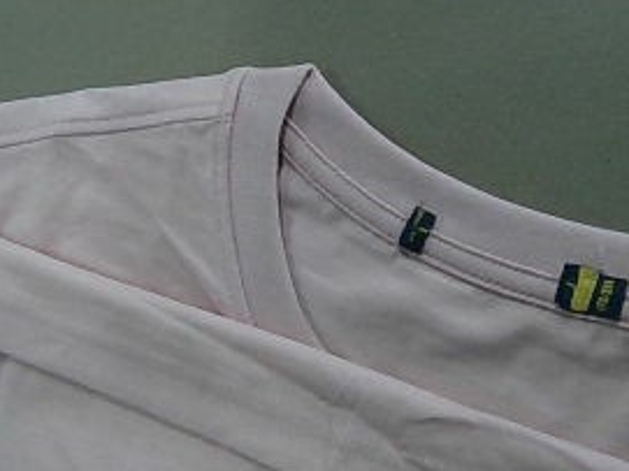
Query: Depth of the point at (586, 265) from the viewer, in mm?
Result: About 287 mm.
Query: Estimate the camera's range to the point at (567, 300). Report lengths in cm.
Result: About 28.9 cm.
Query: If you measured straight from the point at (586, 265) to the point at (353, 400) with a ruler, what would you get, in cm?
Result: About 7.5 cm.
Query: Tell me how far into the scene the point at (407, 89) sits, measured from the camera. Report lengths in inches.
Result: About 12.2 in.
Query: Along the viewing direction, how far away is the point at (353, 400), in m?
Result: About 0.307 m.
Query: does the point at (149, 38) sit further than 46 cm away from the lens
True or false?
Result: False.
